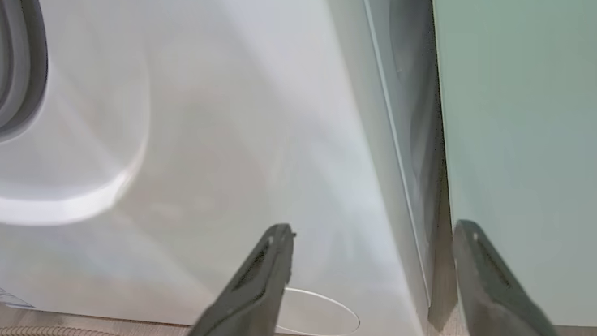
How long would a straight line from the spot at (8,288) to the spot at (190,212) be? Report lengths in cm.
40.3cm.
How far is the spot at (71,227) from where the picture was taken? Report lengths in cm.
35.4cm.
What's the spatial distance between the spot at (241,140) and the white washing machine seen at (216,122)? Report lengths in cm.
1.5cm.
